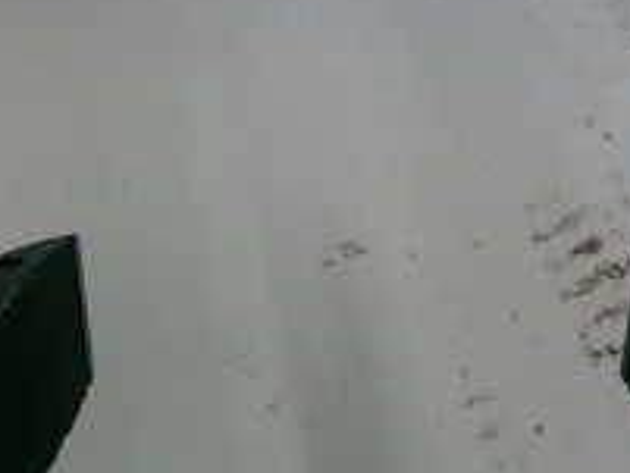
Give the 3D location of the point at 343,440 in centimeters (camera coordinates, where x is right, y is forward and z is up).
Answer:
(0.9, 21.9, -6.5)

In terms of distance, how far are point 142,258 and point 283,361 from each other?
0.212ft

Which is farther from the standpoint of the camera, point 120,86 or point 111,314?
point 120,86

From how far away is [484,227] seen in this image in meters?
0.242

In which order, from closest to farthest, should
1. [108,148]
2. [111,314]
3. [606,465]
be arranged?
[606,465]
[111,314]
[108,148]

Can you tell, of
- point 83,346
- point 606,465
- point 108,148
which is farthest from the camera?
point 108,148

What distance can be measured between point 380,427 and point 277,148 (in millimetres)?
108

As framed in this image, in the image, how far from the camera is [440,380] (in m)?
0.224

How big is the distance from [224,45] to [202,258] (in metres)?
0.093

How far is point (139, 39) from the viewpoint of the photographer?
0.929 ft

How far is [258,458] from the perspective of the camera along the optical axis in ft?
0.716

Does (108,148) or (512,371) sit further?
(108,148)

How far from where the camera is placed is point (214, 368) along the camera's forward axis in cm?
23.0

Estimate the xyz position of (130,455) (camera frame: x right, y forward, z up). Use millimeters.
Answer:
(-61, 221, -72)

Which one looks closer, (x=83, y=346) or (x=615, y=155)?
(x=83, y=346)

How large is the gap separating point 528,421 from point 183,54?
19.0 cm

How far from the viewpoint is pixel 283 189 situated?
253 millimetres

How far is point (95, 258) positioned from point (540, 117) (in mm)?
173

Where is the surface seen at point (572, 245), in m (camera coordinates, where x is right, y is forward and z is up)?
(0.088, 0.238, -0.003)

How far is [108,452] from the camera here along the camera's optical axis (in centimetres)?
22.2

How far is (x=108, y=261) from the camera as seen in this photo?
0.246m

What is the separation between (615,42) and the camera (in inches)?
10.53

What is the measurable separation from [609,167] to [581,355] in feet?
0.231
